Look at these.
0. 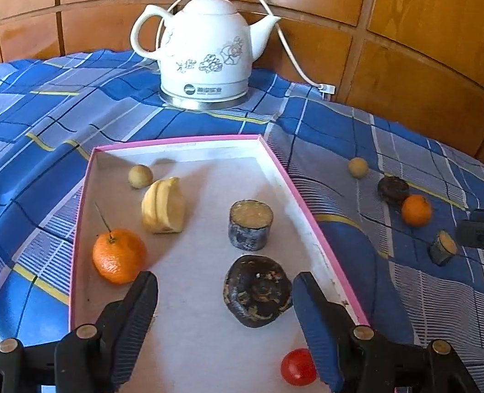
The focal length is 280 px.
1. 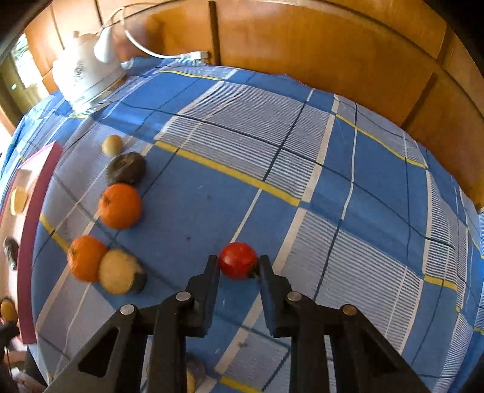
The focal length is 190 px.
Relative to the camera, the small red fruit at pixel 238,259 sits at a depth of 11 cm.
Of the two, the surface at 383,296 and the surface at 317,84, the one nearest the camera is the surface at 383,296.
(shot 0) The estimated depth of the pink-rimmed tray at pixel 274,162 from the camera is 28 cm.
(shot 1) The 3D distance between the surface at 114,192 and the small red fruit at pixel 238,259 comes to 11 cm.
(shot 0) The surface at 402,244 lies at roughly 27 cm from the camera.
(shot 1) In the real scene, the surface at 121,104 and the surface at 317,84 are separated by 33 cm, point to point.
